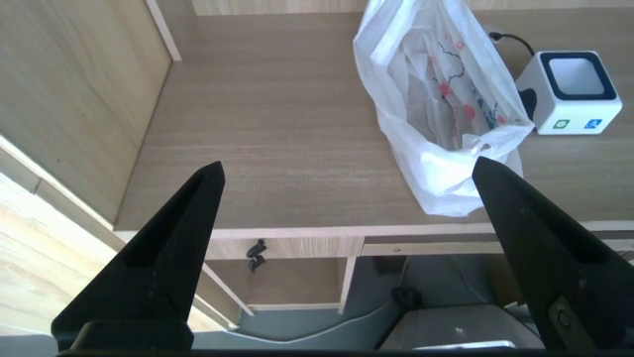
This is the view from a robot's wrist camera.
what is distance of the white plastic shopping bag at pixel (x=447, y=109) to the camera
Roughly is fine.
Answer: Close to 50 centimeters.
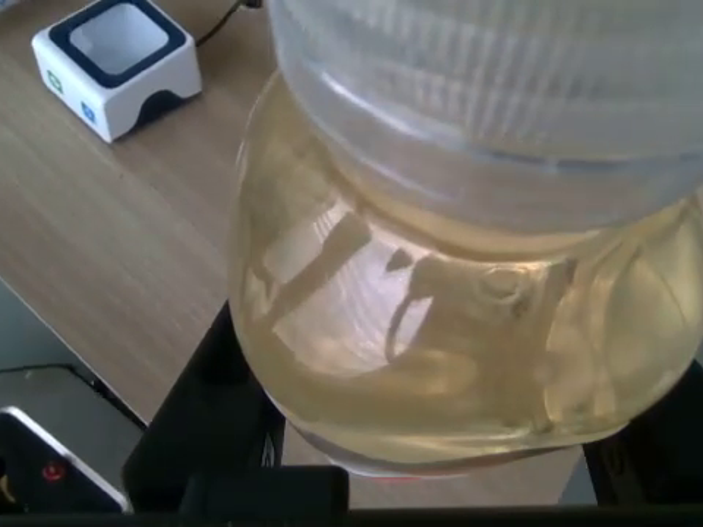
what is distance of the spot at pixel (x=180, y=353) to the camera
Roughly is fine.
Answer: Close to 39 centimeters.
